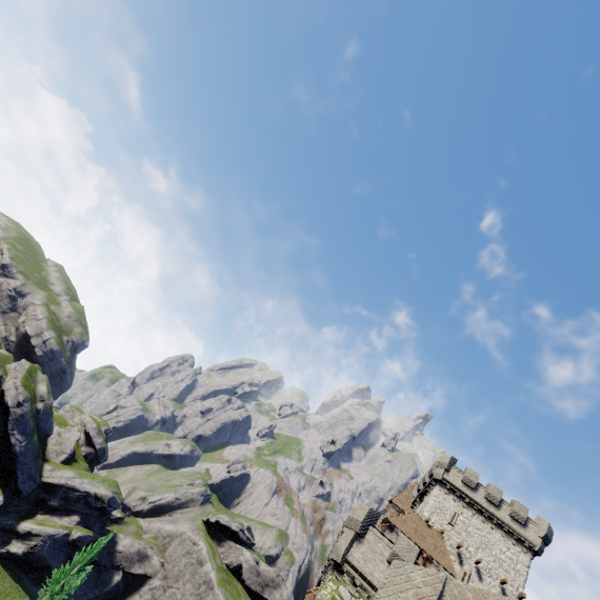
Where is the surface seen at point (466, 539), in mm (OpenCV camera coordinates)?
(16613, 23914, 33412)

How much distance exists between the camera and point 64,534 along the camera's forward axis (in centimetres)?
4306

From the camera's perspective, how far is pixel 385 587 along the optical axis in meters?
8.54

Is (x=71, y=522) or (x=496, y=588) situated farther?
(x=71, y=522)

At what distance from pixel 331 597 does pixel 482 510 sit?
75.2 ft

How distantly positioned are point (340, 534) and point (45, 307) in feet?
229

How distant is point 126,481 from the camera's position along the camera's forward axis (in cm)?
6842

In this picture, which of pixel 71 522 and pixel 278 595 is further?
pixel 278 595

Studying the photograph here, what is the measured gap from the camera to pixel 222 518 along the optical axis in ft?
193

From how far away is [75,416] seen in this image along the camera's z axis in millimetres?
57963

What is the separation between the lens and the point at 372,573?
830 inches

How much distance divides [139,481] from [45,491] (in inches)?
1085

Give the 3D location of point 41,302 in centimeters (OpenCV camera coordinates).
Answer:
(-5205, 64, 6747)

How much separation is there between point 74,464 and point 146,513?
21.2 metres

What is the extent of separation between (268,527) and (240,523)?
14658 millimetres

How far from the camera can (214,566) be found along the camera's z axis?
51.9 m

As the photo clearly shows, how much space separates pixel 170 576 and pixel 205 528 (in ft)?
29.6

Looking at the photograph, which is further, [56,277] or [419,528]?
[56,277]

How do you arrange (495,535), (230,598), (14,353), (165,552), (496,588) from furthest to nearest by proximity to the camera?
(14,353) > (165,552) > (230,598) > (495,535) > (496,588)

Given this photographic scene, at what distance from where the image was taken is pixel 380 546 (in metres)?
22.1

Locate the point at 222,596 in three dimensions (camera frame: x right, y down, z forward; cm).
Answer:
(-1115, 4274, 4796)

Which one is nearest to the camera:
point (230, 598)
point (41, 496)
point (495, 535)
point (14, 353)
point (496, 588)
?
point (496, 588)

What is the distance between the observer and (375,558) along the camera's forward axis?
21662mm
